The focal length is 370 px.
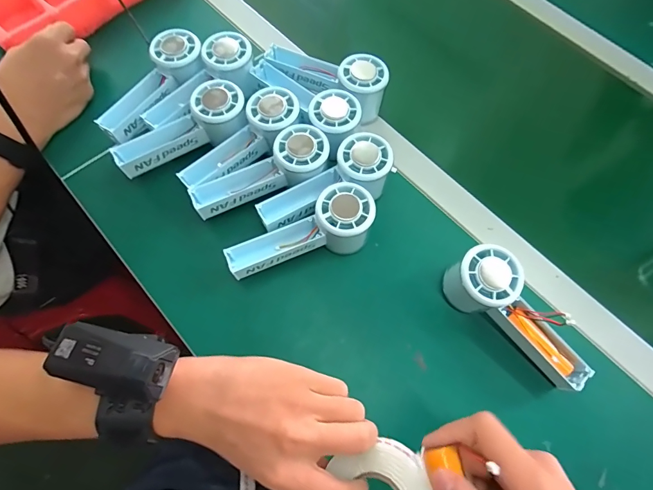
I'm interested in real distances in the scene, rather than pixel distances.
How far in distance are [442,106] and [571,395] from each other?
1006mm

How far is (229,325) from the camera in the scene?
38.3cm

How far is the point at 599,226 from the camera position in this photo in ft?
3.112

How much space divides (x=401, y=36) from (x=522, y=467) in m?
1.189

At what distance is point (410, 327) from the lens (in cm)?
37.0

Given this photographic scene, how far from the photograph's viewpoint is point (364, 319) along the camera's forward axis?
1.228 feet

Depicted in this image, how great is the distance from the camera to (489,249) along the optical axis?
0.340 metres

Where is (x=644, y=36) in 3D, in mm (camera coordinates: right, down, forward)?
(490, -320, 557)

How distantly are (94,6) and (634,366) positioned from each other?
0.749 meters

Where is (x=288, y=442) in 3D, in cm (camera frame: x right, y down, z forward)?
(-2.2, 11.9, 22.8)

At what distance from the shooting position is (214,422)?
24.3 centimetres

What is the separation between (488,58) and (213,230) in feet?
3.179

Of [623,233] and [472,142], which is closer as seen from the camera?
[623,233]

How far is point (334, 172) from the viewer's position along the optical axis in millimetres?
400

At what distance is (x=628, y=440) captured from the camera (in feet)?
1.079

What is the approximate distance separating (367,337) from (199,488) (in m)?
0.231

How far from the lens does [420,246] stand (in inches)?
15.88

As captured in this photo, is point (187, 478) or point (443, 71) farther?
point (443, 71)

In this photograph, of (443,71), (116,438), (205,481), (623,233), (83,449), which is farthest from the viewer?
(443,71)

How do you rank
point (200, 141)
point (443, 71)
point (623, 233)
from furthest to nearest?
point (443, 71)
point (623, 233)
point (200, 141)

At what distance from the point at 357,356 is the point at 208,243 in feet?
0.640

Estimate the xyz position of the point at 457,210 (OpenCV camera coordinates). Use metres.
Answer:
(0.150, -0.039, 0.420)

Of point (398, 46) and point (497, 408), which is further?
point (398, 46)
